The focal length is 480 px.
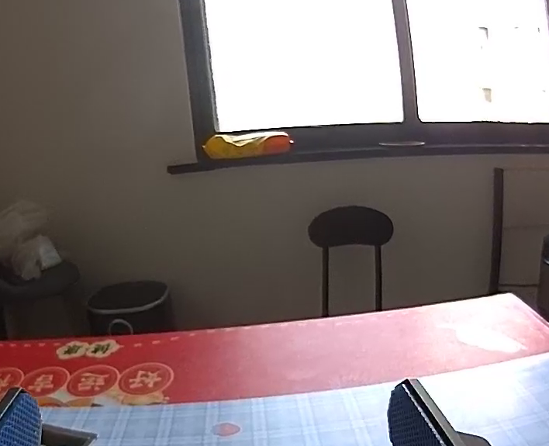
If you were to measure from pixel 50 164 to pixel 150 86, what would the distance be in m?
0.381

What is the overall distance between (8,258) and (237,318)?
70.4 cm

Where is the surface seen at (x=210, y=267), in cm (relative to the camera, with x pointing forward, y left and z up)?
(141.9, 19.0, -13.4)

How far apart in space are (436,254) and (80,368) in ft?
3.917

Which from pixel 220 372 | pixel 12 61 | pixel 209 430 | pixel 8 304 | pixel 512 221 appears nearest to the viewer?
pixel 209 430

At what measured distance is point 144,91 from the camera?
132.1 centimetres

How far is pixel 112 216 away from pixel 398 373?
1048 mm

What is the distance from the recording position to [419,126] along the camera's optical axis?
1535mm

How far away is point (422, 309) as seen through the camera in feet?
2.386

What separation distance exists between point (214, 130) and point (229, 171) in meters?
0.172

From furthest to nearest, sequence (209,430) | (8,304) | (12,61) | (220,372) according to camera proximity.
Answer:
(12,61), (8,304), (220,372), (209,430)

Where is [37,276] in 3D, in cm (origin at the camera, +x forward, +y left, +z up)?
(114.2, 61.7, -13.3)

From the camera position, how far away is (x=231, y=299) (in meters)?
1.439

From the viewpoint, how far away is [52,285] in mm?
1158

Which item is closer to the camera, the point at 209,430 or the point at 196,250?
the point at 209,430

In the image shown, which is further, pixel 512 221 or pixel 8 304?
pixel 512 221

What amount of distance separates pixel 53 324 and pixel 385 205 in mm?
1097

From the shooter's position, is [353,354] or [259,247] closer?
[353,354]

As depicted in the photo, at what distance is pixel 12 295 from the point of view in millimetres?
1055

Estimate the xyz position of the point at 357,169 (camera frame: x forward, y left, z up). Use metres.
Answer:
(1.415, -0.250, 0.161)

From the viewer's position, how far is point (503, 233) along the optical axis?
4.894ft

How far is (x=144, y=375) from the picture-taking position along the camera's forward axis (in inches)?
23.04

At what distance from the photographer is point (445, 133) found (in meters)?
1.538
